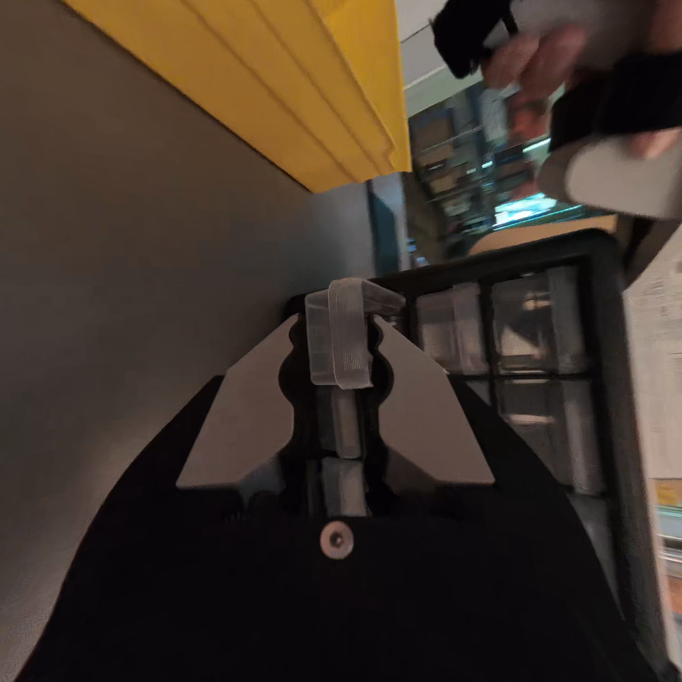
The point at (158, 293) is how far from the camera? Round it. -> About 16 centimetres.
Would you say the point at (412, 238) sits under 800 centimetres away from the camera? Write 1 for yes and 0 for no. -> 1
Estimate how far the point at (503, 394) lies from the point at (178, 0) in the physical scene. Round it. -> About 26 centimetres.
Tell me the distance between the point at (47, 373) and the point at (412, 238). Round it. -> About 353 centimetres.
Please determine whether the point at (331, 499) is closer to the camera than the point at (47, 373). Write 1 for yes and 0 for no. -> 0
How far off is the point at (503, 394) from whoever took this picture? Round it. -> About 17 centimetres.
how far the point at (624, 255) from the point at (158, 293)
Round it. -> About 25 centimetres.
